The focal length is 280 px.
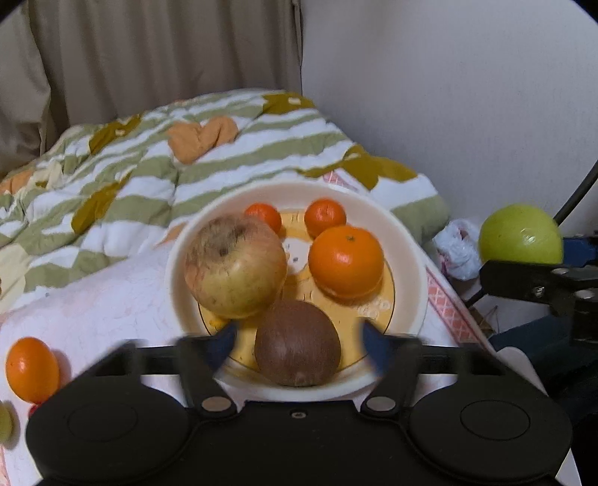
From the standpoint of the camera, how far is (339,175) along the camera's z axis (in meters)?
0.34

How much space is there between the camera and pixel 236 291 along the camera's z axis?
16.4 cm

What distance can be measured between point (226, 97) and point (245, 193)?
93.5 centimetres

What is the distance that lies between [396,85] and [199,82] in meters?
0.88

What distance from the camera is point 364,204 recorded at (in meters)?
0.25

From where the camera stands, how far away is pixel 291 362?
0.493 feet

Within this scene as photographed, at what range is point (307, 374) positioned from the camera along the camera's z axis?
15.1 cm

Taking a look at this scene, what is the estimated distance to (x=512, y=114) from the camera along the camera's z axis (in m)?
0.40

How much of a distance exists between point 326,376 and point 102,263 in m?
0.46

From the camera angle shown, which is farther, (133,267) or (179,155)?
(179,155)

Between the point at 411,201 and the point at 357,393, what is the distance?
367 millimetres

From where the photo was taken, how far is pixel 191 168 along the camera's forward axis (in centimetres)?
65.4

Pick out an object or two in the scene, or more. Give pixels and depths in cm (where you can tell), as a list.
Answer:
- yellow-red apple [236, 265]: 16.4 cm
- cream bowl [407, 239]: 22.3 cm
- loose orange [32, 368]
- greenish fruit [5, 423]
- brown round fruit [297, 344]: 15.3 cm

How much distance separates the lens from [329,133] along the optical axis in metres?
0.72

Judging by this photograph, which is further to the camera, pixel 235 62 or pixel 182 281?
pixel 235 62

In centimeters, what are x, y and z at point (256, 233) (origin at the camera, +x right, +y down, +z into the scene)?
(-2.7, -1.7, 17.6)

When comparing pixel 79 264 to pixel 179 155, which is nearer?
pixel 79 264

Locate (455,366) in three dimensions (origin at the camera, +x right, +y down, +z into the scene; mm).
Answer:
(52, 35, 77)
